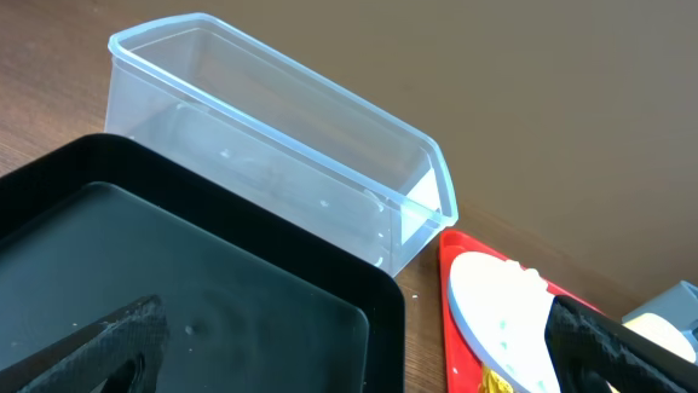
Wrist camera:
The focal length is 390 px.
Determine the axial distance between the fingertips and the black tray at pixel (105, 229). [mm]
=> About 158mm.
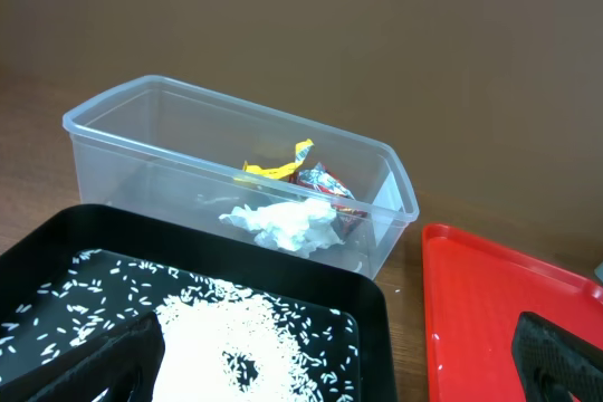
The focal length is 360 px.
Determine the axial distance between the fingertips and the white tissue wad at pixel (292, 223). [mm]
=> About 221mm.
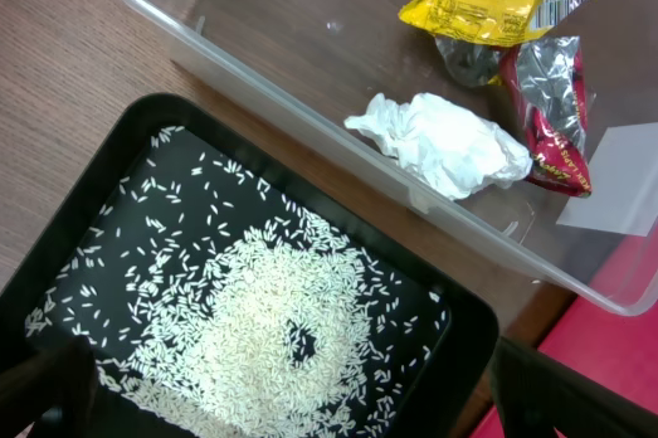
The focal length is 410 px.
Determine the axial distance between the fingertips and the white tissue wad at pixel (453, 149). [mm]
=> About 175mm.
